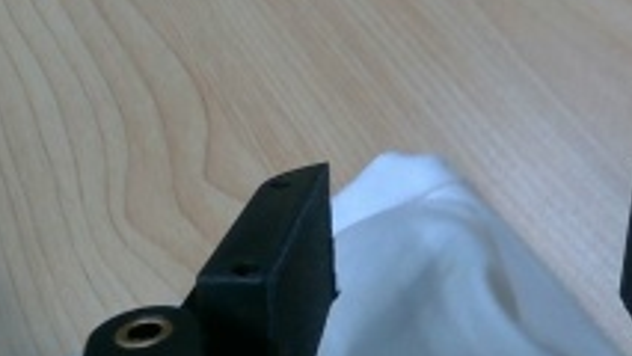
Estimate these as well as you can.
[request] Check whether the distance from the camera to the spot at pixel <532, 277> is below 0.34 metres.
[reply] Yep.
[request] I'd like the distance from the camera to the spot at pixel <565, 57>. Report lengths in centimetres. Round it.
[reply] 19 centimetres.
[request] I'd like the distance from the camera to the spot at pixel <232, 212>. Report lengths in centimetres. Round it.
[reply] 19 centimetres.
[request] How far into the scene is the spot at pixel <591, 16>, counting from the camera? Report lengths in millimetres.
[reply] 192 millimetres.
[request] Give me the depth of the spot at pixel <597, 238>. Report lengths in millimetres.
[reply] 155 millimetres.
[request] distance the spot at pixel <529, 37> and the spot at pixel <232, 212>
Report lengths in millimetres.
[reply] 105 millimetres.
